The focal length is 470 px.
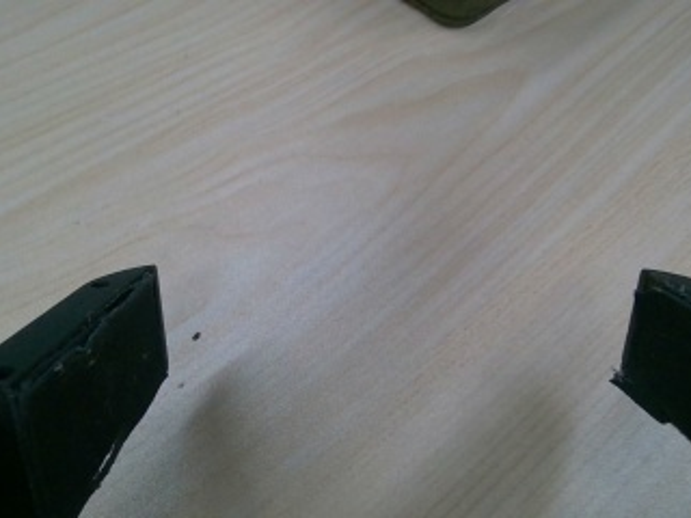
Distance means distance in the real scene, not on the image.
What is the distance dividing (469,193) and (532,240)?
2.3 cm

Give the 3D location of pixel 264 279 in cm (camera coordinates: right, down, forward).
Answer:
(-2.1, 0.5, 12.5)

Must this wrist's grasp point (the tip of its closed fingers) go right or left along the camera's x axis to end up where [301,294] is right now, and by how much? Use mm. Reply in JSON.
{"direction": "left", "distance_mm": 23}

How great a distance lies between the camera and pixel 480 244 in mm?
130

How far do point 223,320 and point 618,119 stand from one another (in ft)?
0.457

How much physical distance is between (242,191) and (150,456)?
0.074 m

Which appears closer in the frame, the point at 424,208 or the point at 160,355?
the point at 160,355

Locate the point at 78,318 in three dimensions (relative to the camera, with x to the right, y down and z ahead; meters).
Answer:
(-0.040, 0.009, 0.070)

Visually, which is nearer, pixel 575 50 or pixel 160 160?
pixel 160 160

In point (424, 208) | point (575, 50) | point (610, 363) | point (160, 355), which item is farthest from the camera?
point (575, 50)

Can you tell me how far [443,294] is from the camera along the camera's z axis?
123 millimetres

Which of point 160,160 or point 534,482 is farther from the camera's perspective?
point 160,160

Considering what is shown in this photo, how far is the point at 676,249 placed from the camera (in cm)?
12.9

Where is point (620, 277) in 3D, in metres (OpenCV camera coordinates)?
(0.074, 0.005, 0.125)

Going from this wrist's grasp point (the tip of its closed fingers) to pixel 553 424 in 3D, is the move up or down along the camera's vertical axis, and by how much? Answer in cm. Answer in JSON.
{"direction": "down", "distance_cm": 3.1}

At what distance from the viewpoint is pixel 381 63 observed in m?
0.165

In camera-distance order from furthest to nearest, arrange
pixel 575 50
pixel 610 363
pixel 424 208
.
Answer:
1. pixel 575 50
2. pixel 424 208
3. pixel 610 363

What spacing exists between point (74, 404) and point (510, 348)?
0.307ft

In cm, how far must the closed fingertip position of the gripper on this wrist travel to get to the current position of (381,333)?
1.2

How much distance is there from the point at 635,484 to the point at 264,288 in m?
0.097

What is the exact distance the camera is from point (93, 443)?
0.069 meters

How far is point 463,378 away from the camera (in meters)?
0.112

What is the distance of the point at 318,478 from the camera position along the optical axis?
10.2 cm

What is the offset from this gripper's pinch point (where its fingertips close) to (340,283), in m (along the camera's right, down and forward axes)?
(-0.013, -0.001, 0.011)

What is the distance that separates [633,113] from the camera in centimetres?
15.3

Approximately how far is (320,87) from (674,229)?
0.386 feet

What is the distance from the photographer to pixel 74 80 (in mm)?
162
